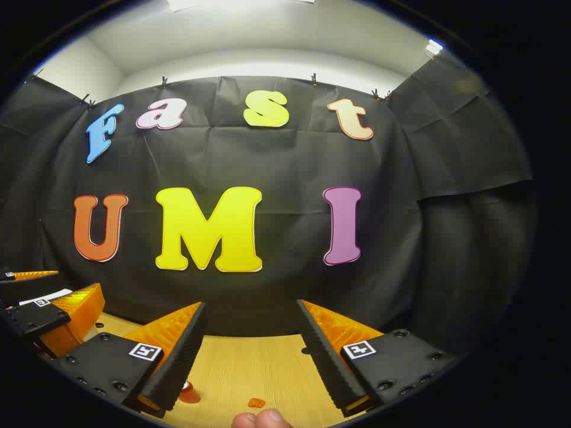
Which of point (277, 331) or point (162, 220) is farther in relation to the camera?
point (277, 331)

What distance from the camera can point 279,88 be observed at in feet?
2.42

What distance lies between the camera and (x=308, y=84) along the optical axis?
799 mm

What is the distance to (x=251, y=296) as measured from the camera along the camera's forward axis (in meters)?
0.56

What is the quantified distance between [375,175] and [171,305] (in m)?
0.97

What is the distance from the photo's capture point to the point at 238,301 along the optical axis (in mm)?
554

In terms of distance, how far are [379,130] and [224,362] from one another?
1296mm

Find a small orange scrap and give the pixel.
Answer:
(257, 403)

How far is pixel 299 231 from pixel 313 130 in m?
0.49

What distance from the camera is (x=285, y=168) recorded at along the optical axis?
0.65 m

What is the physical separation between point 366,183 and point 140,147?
899 millimetres

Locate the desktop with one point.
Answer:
[251, 368]

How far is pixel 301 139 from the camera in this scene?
2.314 feet

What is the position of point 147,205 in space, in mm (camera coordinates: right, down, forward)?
(-454, -37, 512)

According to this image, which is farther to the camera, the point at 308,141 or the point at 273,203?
the point at 308,141

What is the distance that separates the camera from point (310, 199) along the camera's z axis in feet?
2.06

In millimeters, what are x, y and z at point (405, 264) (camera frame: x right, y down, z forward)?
(554, 245, 703)

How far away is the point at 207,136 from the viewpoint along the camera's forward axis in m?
0.61

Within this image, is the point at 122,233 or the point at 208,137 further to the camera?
the point at 208,137
